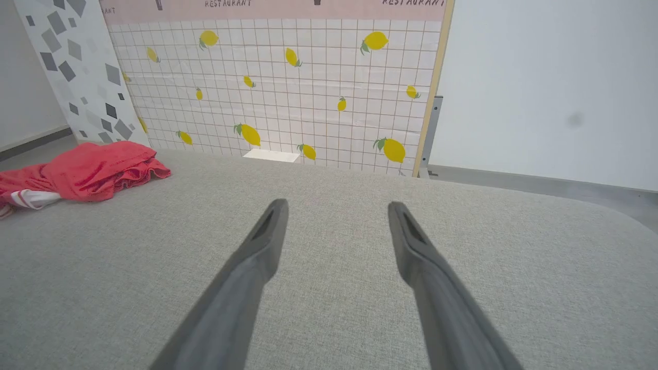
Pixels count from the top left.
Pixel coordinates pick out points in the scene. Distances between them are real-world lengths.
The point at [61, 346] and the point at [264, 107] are 0.88 m apart.
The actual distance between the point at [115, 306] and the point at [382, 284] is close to 0.25 m.
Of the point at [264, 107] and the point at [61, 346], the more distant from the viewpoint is the point at [264, 107].
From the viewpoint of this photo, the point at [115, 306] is 0.23 m away.
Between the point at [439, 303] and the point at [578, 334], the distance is 0.26 m.
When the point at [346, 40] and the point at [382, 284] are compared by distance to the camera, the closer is the point at [382, 284].
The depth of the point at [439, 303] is 0.07 m.
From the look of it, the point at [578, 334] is 0.21 m from the camera.
